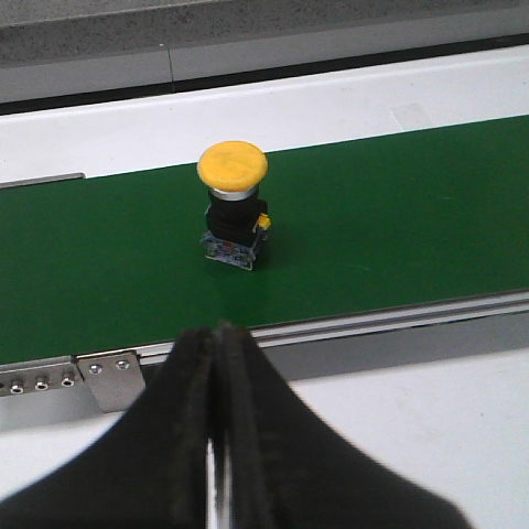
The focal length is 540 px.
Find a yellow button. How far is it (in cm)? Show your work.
Pixel: (231, 165)
Opposite edges: (197, 166), (267, 166)
Size in pixels = 267 - 197 = 70 px
Real size ≈ 3.8 cm
Distance from the camera = focal length * real size / size in pixels = 540 * 3.8 / 70 = 29.3 cm
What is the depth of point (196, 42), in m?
0.541
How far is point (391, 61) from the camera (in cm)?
59.0
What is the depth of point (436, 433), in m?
0.330
